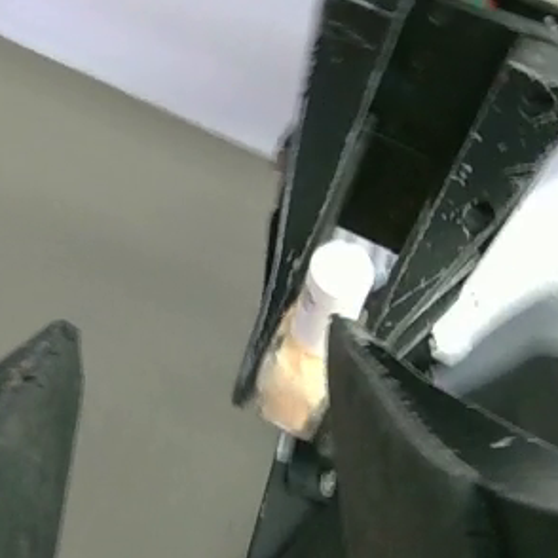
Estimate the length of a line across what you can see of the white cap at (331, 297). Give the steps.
Actual size ≈ 1.6 cm
Endpoints: (304, 288), (360, 307)
Size in the image = √((360 − 304)² + (307 − 288)²) = 59 px
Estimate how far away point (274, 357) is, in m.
0.206
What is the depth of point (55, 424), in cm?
12.8
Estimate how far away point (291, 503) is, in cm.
60.0
